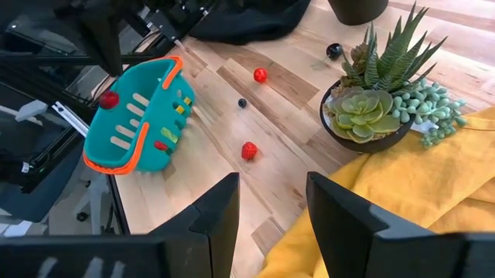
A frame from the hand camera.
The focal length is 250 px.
### With the gripper not moving, is it right or left that the spiky plant at <384, 68> must go in the image to align with it? Format: JSON
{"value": "left"}

### Where is the strawberry at <249, 150> relative to the spiky plant at <384, 68> in the image, left or right? Format: JSON
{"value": "left"}

### do the fingertips overshoot the spiky plant at <384, 68> when the gripper goes 6 cm forward? Format: JSON
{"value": false}

### Image-space vertical direction needed to move the spiky plant at <384, 68> onto the strawberry at <249, 150>: up or down? Format: JSON
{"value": "down"}

### From where the camera sits, is the strawberry at <249, 150> farther or closer than the spiky plant at <384, 68>? Format: JSON
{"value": "farther"}

